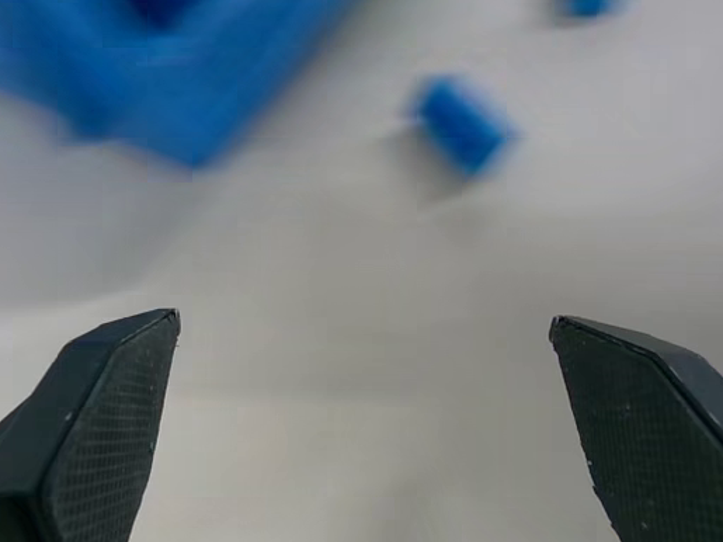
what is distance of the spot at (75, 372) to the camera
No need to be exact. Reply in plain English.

Estimated at 66 mm.

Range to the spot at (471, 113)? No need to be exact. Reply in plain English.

It's about 171 mm away.

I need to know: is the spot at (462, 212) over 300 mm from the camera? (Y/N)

N.

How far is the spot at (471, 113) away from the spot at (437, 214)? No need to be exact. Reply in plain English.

roughly 34 mm

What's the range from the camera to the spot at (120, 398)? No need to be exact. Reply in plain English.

Maybe 70 mm.

